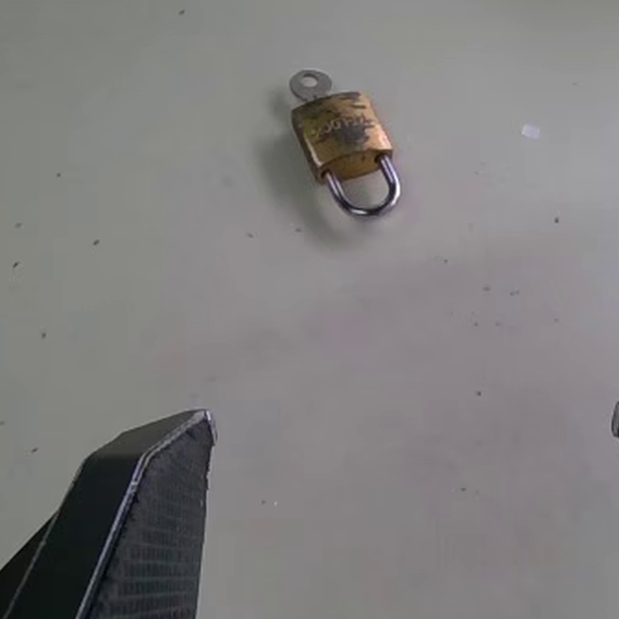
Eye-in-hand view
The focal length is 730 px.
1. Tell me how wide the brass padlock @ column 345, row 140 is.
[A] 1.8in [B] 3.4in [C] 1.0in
[C]
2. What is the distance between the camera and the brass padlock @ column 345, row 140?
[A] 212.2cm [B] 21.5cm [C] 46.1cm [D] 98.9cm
[B]
